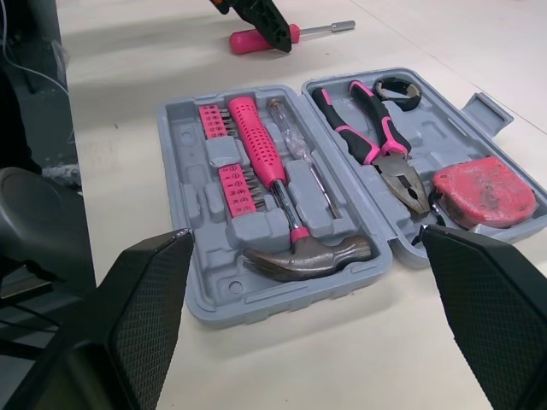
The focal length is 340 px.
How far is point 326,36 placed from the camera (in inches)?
16.67

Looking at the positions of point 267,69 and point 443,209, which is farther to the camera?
point 267,69

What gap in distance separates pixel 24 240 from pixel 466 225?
1.217ft

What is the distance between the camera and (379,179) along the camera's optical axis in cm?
24.2

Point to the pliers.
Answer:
(399,174)

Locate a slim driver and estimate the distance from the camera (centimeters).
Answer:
(294,149), 26.1 centimeters

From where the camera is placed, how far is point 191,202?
0.730 feet

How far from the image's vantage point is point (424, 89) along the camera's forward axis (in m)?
0.316

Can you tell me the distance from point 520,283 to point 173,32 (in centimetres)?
45.7

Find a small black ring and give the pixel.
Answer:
(396,90)

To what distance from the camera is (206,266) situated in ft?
0.652

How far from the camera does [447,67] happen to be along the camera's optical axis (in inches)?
15.19

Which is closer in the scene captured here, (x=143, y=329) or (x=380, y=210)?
(x=143, y=329)

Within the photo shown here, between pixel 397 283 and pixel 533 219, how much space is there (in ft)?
0.333

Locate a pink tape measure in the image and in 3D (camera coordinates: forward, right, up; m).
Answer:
(483,192), at (0.228, 0.142, 0.010)

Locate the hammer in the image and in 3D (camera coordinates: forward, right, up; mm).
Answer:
(307,259), at (197, 18, -31)

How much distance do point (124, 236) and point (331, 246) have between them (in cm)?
13.7

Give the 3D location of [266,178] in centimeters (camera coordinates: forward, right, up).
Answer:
(24.0, -0.7, 2.0)

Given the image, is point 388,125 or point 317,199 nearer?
point 317,199

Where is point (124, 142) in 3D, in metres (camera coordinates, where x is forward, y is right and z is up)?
(0.283, -0.128, 0.055)

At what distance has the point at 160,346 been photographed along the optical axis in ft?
0.241

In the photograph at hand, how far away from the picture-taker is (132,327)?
6.2 cm
